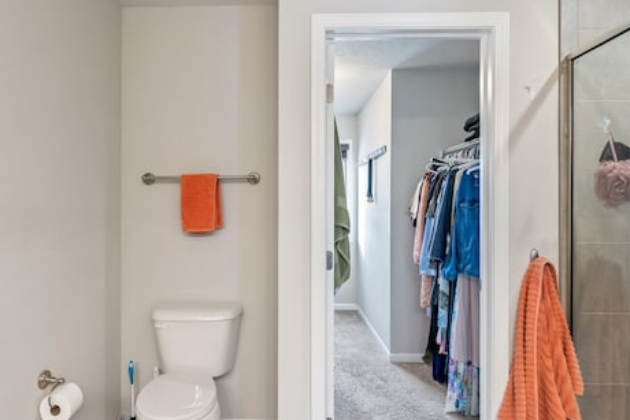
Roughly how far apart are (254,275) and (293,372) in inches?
26.7

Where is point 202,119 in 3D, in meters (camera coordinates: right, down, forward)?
(-0.63, -0.49, 2.28)

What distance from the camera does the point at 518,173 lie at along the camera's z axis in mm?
1814

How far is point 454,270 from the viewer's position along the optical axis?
2.55 meters

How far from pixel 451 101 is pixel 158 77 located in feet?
7.63

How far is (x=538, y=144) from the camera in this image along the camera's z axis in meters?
1.82

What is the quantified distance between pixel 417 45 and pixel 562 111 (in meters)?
1.39

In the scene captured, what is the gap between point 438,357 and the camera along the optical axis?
3034 millimetres

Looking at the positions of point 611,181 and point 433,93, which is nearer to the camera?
point 611,181

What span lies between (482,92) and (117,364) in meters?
2.25

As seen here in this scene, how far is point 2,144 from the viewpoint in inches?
51.5

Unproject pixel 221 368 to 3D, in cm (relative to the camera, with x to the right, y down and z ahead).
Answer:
(-48, 81, 206)

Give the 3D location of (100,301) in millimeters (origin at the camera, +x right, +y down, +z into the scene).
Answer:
(-1064, 456, 1974)

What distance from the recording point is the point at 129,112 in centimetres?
225

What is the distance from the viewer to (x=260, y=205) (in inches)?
90.0

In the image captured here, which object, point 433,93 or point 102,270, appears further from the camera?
point 433,93

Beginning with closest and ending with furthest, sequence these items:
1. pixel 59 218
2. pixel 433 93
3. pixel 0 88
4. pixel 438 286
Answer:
1. pixel 0 88
2. pixel 59 218
3. pixel 438 286
4. pixel 433 93

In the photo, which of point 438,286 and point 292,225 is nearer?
point 292,225

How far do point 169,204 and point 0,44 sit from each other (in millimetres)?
1105

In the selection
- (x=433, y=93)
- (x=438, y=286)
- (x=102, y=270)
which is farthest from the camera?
(x=433, y=93)

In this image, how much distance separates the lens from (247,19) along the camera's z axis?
7.57ft

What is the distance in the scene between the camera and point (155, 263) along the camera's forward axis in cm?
224

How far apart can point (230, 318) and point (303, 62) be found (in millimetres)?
1253
